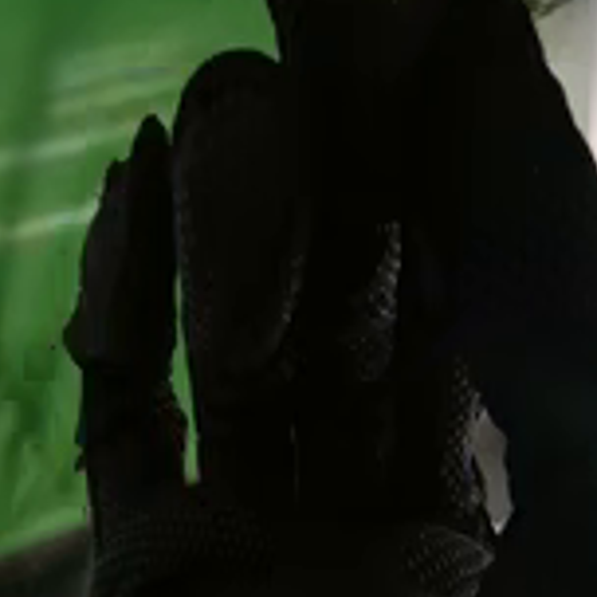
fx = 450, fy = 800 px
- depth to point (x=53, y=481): 130.1 centimeters.
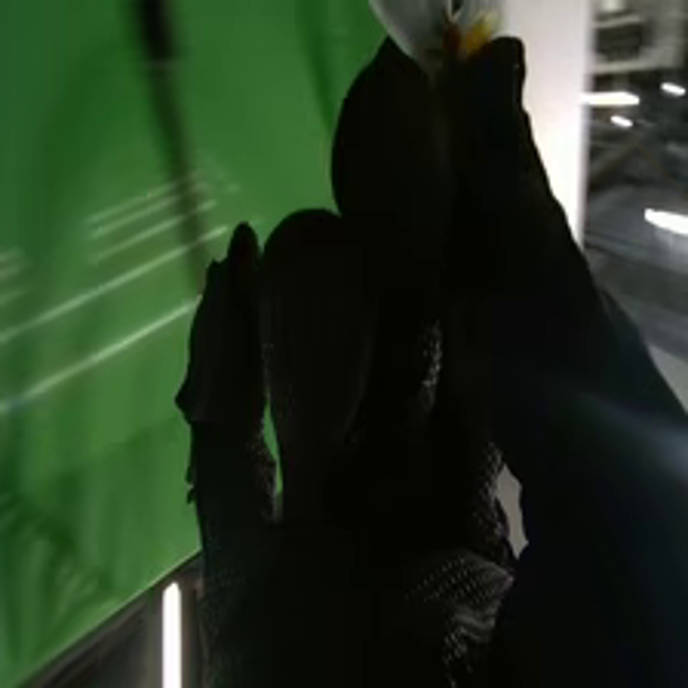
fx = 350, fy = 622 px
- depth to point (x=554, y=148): 240.6 centimeters.
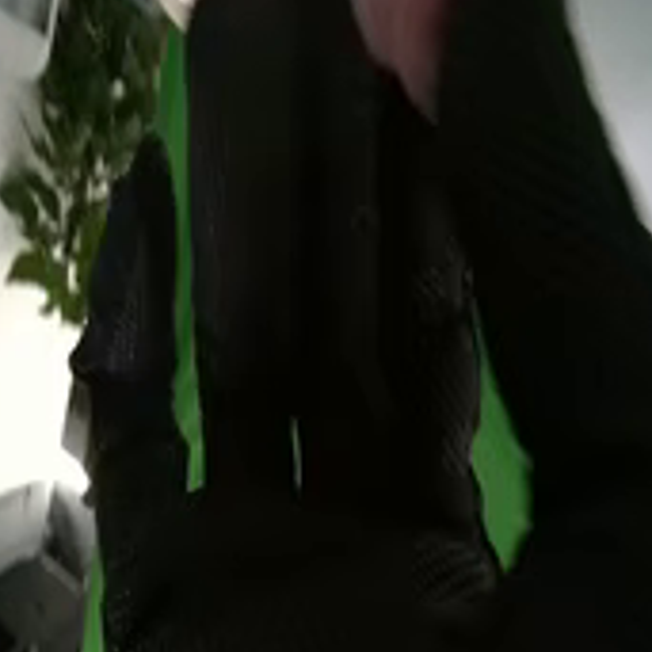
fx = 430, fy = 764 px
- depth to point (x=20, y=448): 276.8 centimeters.
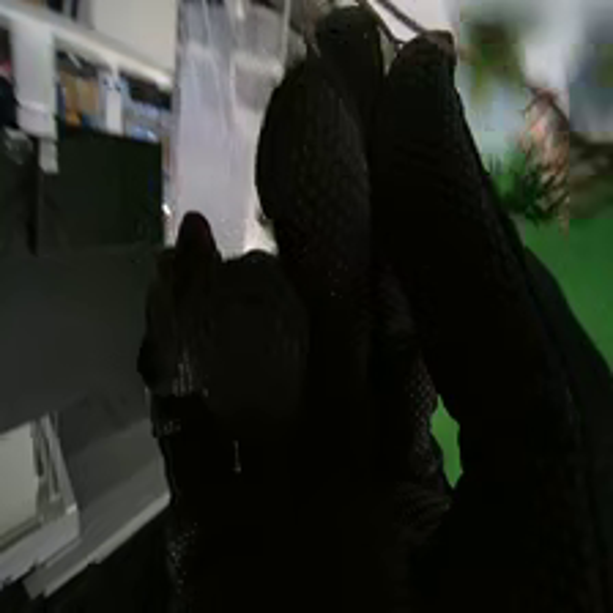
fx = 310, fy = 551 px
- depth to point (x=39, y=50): 45.2 centimeters.
